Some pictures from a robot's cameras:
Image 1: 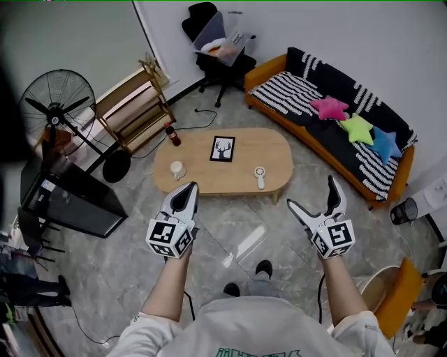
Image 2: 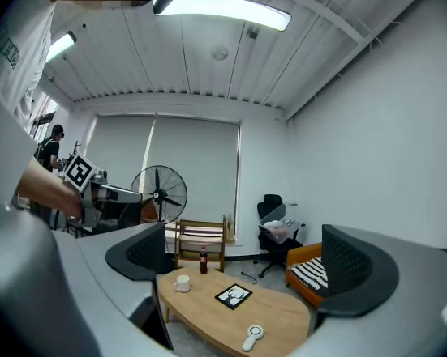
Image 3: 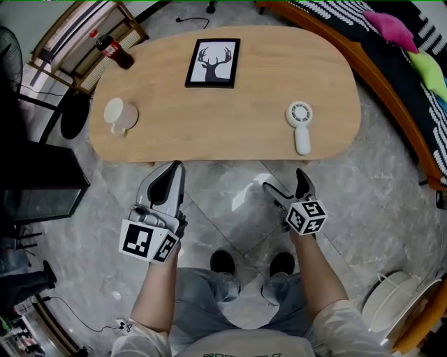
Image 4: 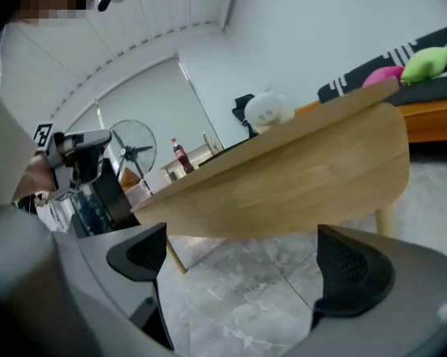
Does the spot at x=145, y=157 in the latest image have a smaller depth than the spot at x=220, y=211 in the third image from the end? yep
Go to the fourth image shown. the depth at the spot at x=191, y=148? 1.83 m
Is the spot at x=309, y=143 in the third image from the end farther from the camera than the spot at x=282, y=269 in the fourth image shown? yep
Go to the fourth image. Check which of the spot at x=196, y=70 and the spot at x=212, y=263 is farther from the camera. the spot at x=196, y=70
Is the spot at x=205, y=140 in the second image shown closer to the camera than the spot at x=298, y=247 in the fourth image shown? nope
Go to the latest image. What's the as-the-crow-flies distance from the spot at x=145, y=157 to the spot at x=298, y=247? 1.61 m
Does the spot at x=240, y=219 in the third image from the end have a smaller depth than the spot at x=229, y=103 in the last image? nope
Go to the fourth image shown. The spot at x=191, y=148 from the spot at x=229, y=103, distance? 0.88 m
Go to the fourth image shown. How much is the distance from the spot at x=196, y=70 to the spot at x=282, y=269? 2.44 m
